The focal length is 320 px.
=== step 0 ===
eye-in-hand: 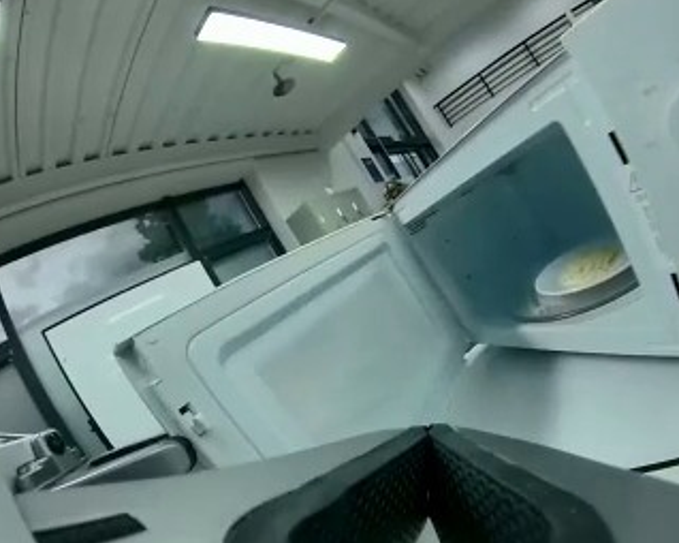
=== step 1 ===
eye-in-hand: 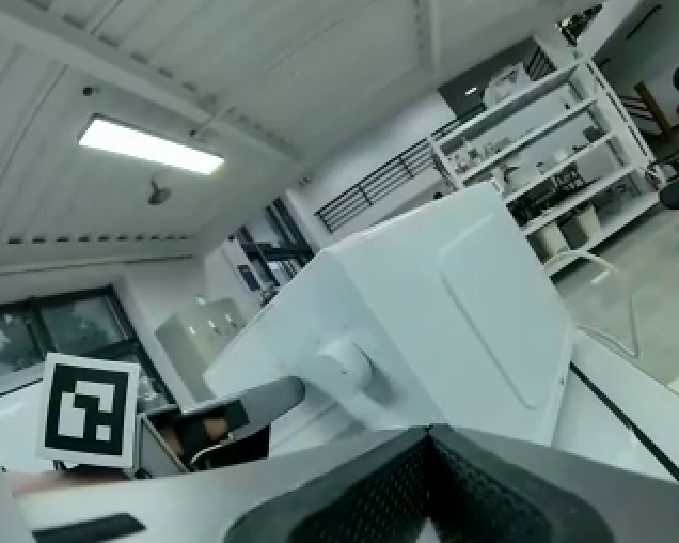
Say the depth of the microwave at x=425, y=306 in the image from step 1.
~213 millimetres.
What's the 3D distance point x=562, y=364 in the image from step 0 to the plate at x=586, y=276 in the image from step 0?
~102 millimetres.
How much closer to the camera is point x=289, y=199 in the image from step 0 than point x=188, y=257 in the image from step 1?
559 millimetres.
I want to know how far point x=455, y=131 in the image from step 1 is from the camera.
~2798 millimetres.
